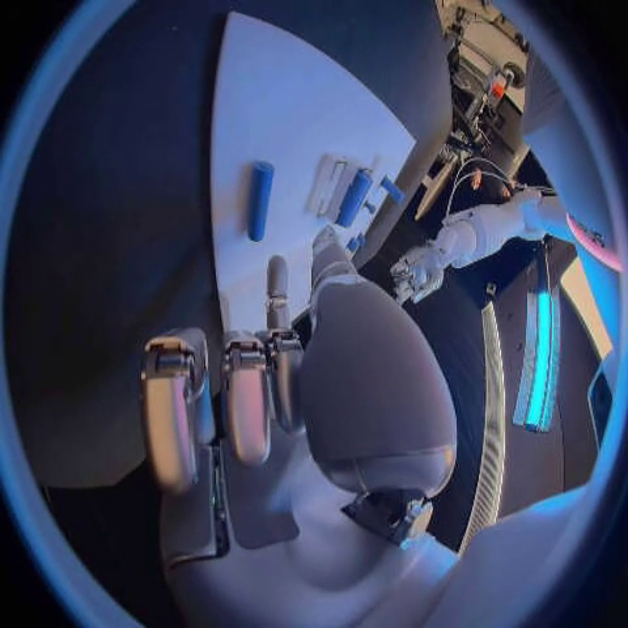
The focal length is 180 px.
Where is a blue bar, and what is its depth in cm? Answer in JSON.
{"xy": [262, 173], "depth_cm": 9.8}
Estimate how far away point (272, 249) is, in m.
0.185
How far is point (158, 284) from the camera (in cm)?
10.3
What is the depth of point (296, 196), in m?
0.156
